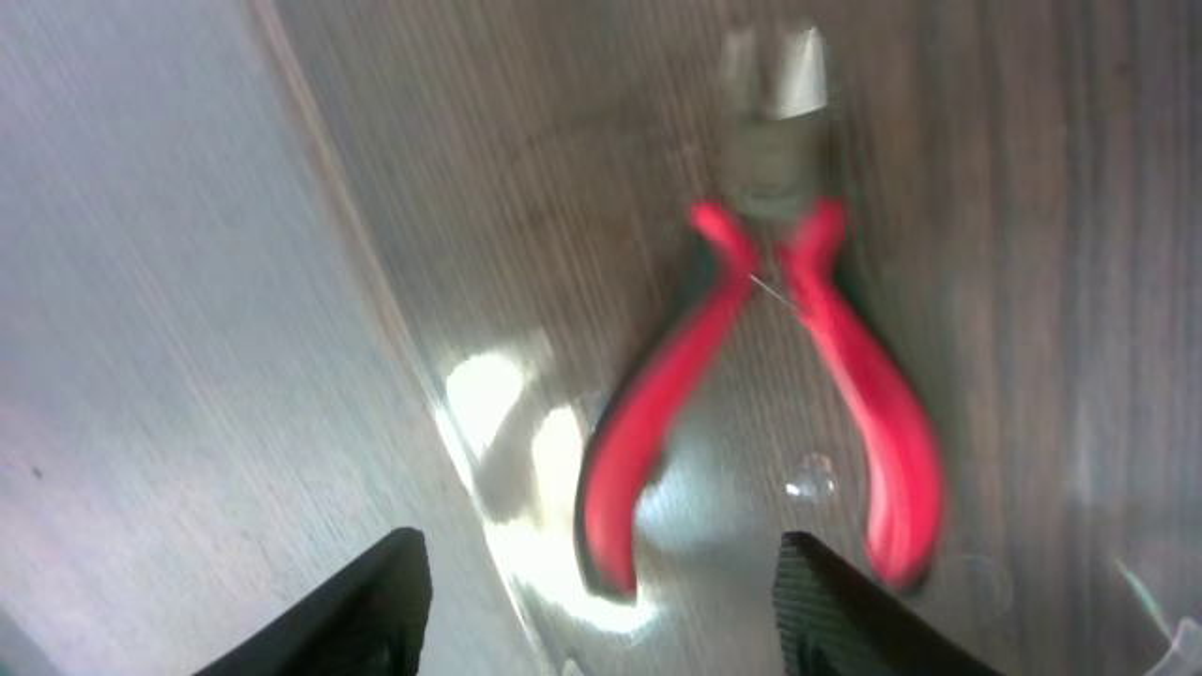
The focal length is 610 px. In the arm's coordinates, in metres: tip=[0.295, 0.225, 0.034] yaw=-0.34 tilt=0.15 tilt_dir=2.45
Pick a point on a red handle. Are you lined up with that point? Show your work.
Red handle: at (883, 402)
Spot straight below the gripper: (624, 418)
Error right in the picture ≈ 0.053 m
Error up in the picture ≈ 0.009 m
Picture right, in the arm's axes = (cos(yaw), sin(yaw)) = (cos(-0.34), sin(-0.34)) = (0.943, -0.333)
Picture up, in the arm's axes = (-sin(yaw), cos(yaw)) = (0.333, 0.943)
Move = error right × picture right + error up × picture up = 0.053 × (0.943, -0.333) + 0.009 × (0.333, 0.943) = (0.053, -0.009) m
Goal = tip + move = (0.295, 0.225) + (0.053, -0.009) = (0.348, 0.216) m
Distance to move = √(0.053² + (-0.009)²) = 0.054 m
Lined up (within 0.02 m)? 0.054 ≥ 0.02, so no
